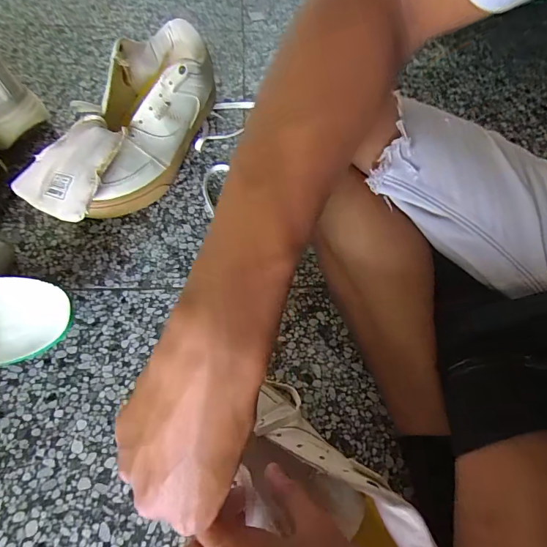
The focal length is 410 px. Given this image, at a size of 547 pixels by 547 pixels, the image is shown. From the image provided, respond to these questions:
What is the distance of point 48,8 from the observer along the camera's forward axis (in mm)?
706

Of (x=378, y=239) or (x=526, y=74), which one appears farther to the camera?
(x=526, y=74)

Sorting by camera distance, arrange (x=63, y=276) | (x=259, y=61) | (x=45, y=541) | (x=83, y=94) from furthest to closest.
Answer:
1. (x=259, y=61)
2. (x=83, y=94)
3. (x=63, y=276)
4. (x=45, y=541)

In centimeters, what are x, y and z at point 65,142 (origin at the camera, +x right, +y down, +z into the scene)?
(-22.7, -14.3, 44.7)

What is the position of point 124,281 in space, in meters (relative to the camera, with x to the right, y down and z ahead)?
(-0.168, 0.009, 0.461)

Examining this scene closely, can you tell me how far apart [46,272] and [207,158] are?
0.822 ft

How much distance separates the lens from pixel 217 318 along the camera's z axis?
0.197 metres

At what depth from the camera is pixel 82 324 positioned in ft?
1.423

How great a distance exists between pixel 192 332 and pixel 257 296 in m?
0.036

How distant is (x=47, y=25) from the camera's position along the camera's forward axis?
0.684 m

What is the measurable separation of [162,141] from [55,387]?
0.301 meters

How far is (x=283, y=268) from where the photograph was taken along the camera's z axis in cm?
21.1

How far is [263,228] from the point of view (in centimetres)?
21.1

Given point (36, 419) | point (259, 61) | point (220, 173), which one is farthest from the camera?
point (259, 61)

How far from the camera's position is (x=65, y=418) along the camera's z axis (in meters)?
0.388

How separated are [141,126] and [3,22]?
17.49 inches

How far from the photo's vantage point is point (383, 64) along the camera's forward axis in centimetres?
24.8

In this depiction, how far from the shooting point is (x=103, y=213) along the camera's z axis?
0.474 m

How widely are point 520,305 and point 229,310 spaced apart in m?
0.254

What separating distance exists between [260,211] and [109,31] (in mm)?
660

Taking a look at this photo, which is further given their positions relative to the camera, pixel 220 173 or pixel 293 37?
pixel 220 173

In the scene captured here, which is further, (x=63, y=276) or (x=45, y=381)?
(x=63, y=276)

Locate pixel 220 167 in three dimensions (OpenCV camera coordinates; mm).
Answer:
(-72, -142, 550)
